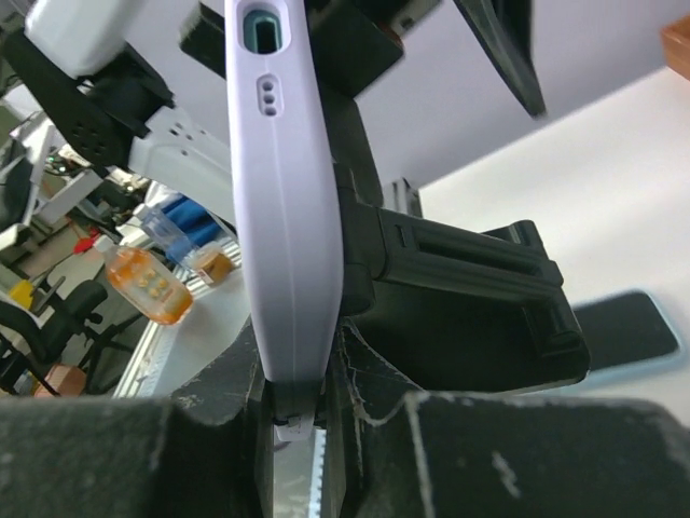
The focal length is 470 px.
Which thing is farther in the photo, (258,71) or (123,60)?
(123,60)

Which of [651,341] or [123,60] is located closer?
[651,341]

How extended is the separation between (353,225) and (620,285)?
14.85 inches

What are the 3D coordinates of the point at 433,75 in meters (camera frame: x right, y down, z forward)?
(0.126, -0.263, 0.677)

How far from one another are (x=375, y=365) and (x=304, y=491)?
40.3cm

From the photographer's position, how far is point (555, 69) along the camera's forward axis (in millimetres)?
667

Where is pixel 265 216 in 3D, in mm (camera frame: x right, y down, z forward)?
(-13, -7, 76)

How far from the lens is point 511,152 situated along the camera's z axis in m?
0.660

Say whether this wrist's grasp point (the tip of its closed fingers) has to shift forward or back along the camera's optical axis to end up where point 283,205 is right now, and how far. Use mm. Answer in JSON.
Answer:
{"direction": "back", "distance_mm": 73}

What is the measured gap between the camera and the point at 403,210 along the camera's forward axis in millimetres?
711

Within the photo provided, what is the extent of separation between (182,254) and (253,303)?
0.986 m

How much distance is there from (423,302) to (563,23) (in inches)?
23.67

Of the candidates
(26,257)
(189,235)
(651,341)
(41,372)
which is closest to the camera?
(651,341)

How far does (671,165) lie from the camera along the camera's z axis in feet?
1.610

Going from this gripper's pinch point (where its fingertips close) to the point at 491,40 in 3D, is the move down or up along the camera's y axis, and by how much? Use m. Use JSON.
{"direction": "up", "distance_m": 0.096}

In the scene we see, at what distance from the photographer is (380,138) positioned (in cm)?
74.1

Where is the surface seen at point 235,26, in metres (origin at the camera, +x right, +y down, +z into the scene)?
(-0.021, -0.044, 0.086)

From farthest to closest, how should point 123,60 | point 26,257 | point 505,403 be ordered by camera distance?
1. point 26,257
2. point 123,60
3. point 505,403

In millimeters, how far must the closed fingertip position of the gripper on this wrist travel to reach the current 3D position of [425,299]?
64

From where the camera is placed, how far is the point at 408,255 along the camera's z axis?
0.143 metres

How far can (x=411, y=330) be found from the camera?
0.617 ft

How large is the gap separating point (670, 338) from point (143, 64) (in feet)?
1.620

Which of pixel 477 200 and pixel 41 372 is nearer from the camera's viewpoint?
pixel 477 200

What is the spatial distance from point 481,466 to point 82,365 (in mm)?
3248

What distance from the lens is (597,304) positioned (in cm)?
41.1

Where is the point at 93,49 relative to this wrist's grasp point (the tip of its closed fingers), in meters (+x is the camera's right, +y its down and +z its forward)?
(-0.183, -0.181, 0.199)

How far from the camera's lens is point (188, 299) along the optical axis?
857 millimetres
